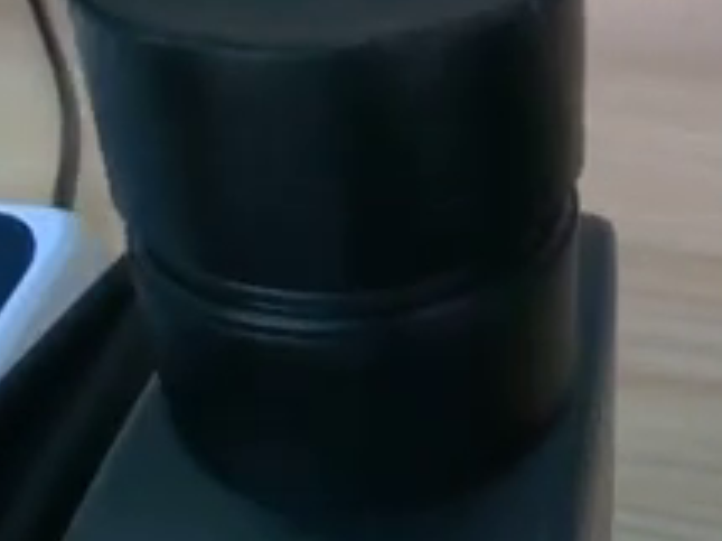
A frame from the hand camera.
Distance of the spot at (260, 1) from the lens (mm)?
Approximately 60 mm.
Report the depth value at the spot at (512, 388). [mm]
Approximately 71 mm.
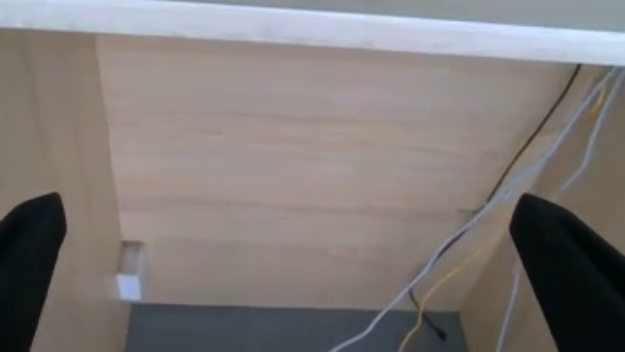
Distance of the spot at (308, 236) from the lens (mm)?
Approximately 1129 mm.
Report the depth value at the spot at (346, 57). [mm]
Approximately 887 mm.
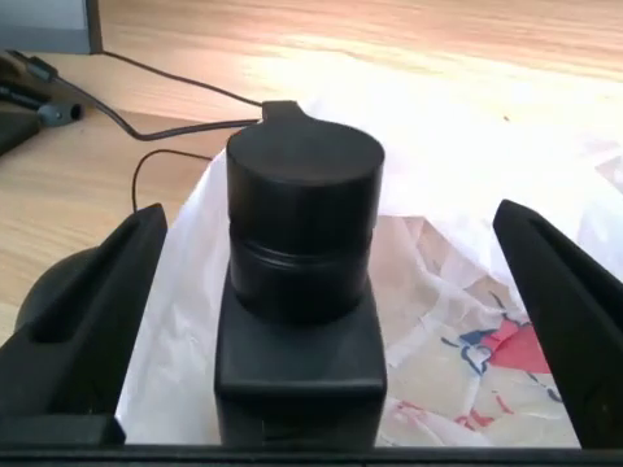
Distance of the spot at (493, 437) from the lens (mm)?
Approximately 183 mm.
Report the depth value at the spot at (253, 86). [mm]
Approximately 426 mm.
